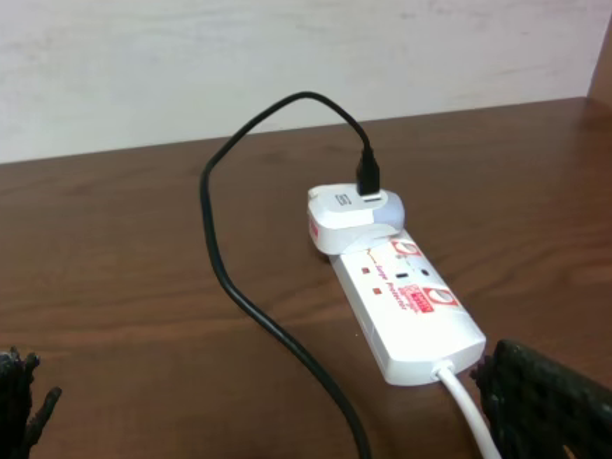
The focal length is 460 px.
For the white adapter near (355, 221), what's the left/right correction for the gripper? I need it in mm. 76 mm to the right, roughly.
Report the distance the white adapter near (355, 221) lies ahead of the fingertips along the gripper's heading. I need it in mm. 227 mm from the fingertips.
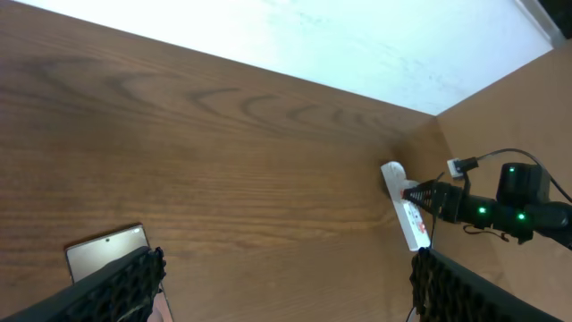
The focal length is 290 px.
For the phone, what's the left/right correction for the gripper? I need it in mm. 210 mm to the left, roughly.
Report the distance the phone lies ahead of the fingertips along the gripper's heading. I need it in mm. 159 mm from the fingertips.
